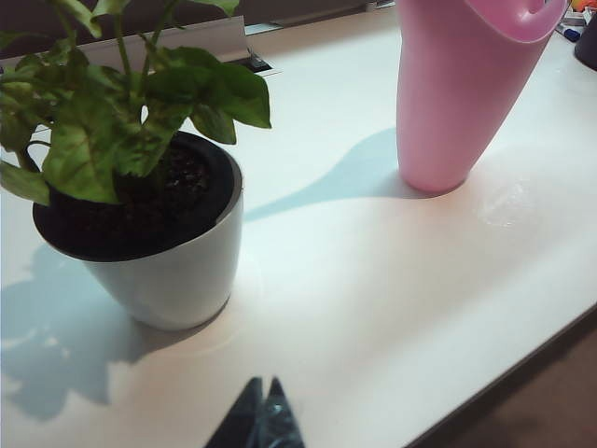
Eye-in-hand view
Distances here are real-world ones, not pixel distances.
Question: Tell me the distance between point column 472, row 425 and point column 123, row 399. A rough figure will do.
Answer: 11 in

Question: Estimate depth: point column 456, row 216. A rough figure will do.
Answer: 19 in

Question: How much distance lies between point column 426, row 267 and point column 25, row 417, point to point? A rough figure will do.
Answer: 14 in

